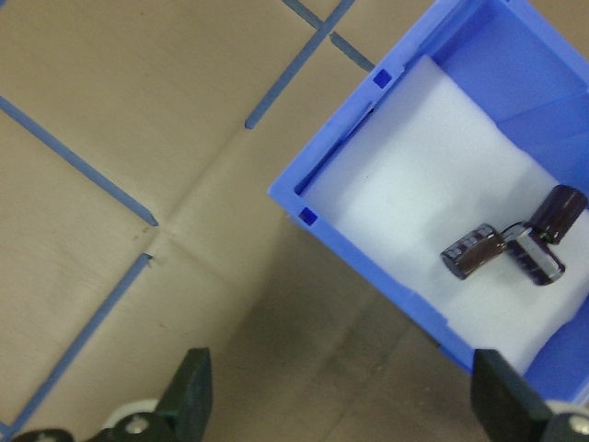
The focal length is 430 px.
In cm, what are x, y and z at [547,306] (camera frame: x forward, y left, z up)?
(39.3, -23.0, -7.8)

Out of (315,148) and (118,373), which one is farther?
(118,373)

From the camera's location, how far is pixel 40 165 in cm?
39.5

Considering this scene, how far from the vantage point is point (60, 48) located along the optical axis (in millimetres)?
394

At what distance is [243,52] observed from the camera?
401 millimetres

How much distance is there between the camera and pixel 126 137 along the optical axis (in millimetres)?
398

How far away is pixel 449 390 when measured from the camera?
411 mm

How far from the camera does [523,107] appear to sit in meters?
0.35

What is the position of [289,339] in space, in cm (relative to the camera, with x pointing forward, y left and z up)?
(40.6, 0.9, -11.2)

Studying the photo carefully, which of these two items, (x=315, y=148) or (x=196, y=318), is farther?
(x=196, y=318)

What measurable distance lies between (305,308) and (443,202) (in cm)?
16.2

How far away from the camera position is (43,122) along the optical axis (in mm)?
394

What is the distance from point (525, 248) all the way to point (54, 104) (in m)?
0.44

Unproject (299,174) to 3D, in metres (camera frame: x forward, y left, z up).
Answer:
(0.266, -0.001, 0.029)

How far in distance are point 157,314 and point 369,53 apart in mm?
317

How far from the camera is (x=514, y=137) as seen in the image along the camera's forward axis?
38.4 cm

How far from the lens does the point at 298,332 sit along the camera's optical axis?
406 millimetres

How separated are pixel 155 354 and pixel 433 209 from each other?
11.49 inches

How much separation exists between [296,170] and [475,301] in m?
0.23

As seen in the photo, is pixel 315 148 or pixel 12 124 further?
pixel 12 124

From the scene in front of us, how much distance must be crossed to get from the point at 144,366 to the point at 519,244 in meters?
0.36
